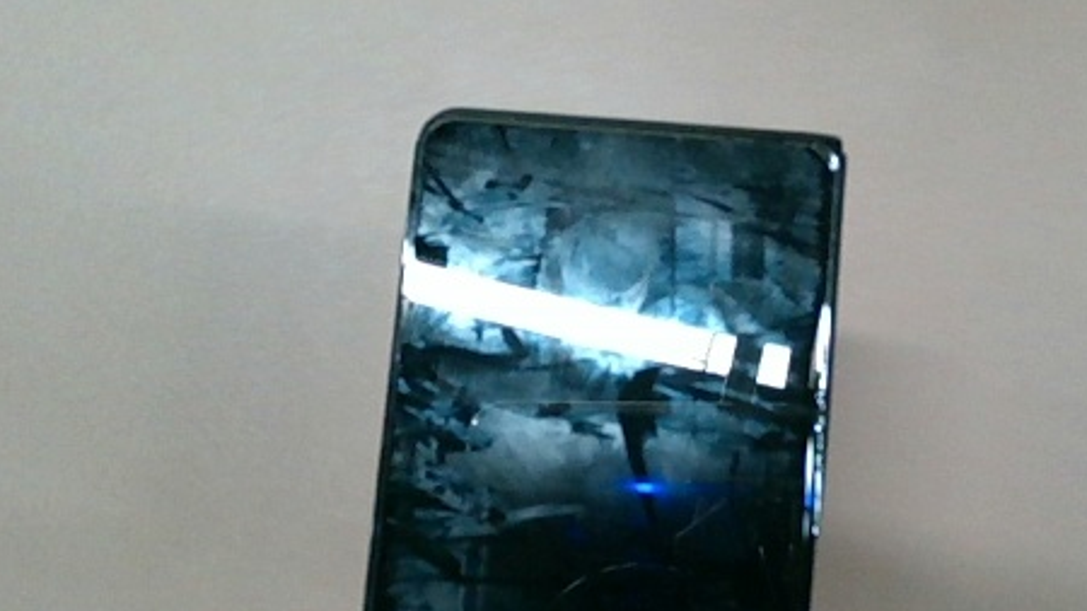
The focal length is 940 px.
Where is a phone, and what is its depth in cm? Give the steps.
Position in the image: (602, 452)
Edge pixels: (378, 509), (811, 545)
Span in the image = sqrt((811 - 378)^2 + (545 - 509)^2) = 434 px
Physical span ≈ 7.3 cm
Depth = focal length * physical span / span in the image = 940 * 7.3 / 434 = 15.8 cm
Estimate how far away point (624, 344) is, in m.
0.16
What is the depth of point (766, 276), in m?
0.16
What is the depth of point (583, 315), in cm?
16.0
